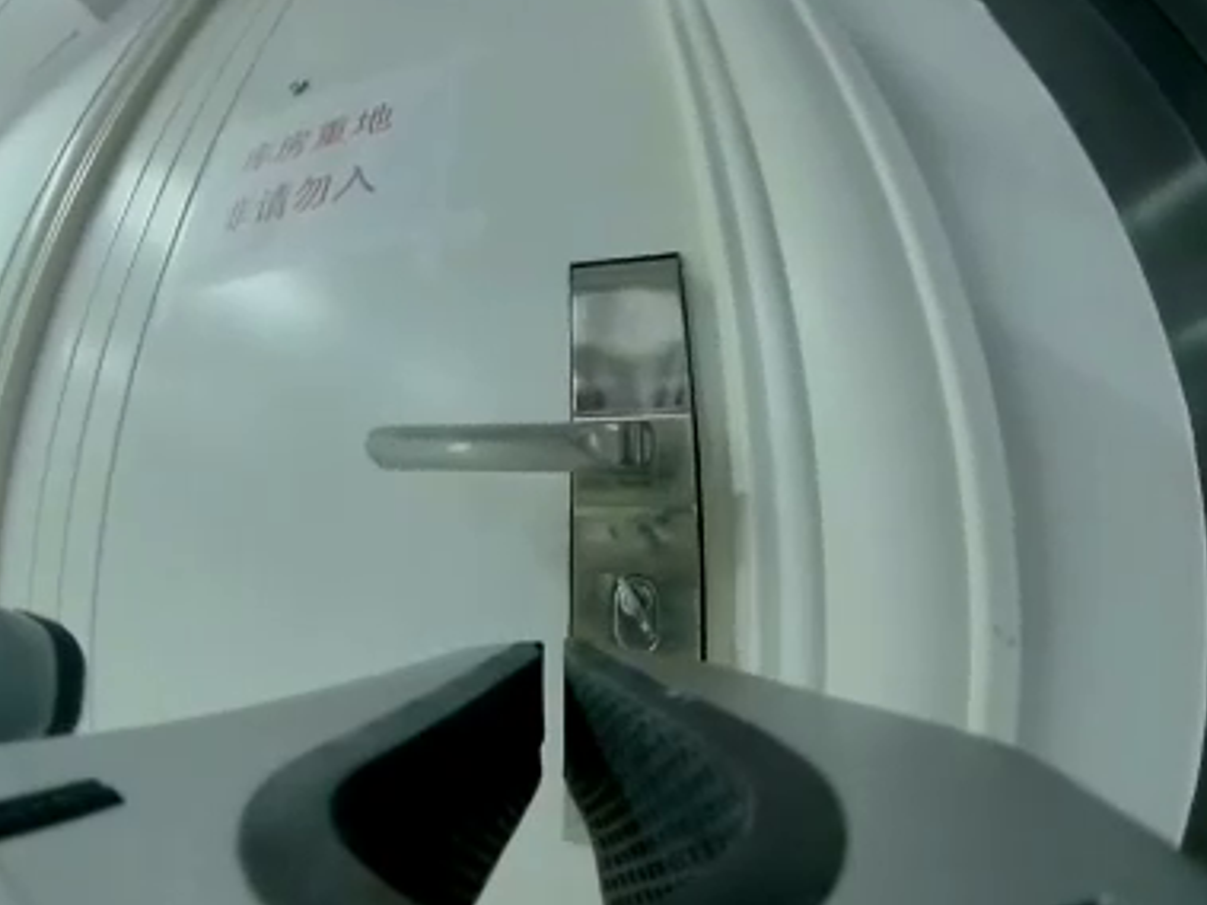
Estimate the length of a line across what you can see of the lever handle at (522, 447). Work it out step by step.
Actual span ≈ 13.2 cm
Opposite edges: (367, 447), (651, 447)
Apparent span = 651 - 367 = 284 px
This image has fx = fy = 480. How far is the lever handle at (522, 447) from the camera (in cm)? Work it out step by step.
Depth = focal length * actual span / apparent span = 480 * 13.2 / 284 = 22.3 cm
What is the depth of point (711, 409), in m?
0.26
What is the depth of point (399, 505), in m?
0.28
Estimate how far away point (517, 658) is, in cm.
9.6
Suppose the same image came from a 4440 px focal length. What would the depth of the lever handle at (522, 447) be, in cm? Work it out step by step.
Depth = focal length * actual span / apparent span = 4440 * 13.2 / 284 = 206.4 cm
